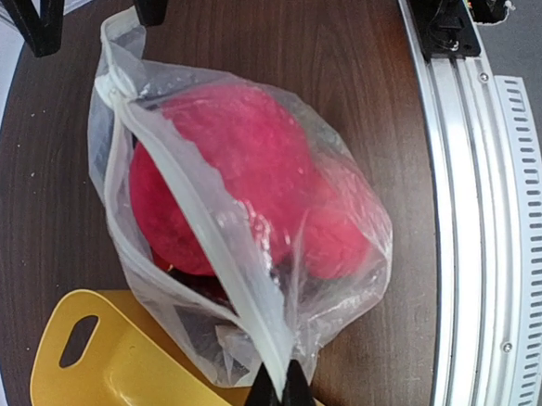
Input: Would you say pixel x=411, y=157 sits under 8 inches away from the camera? Return a boolean.
Output: False
Input: Which one is farther, camera-wise: pixel x=40, y=246 or pixel x=525, y=62? Tell me briefly.
Output: Probably pixel x=40, y=246.
Input: Which is nearer to us in this shot, pixel x=17, y=310 or pixel x=220, y=264? Tell me briefly.
Output: Pixel x=220, y=264.
Input: Of pixel x=228, y=6 and pixel x=6, y=171, which is a longer way from the camera? Answer in a sentence.
Output: It's pixel x=6, y=171.
Input: Estimate the distance that separates pixel x=411, y=157 and pixel x=220, y=264. I need it in inches. Roughly is fine. Tell me briefly.
Output: approx 10 inches
Input: Checking: how far is pixel x=525, y=62 from pixel x=40, y=246 (inches)? Roughly is fine. Answer in a sentence.
Output: That's roughly 27 inches.
